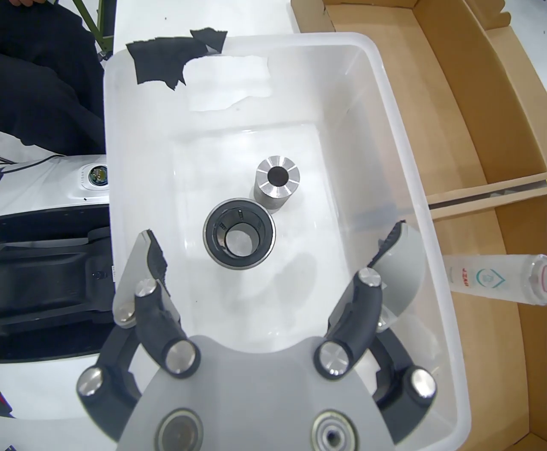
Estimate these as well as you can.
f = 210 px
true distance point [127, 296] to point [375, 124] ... 18.9 centimeters
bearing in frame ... 1
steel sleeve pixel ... [267, 187]
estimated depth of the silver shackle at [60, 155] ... no silver shackle visible
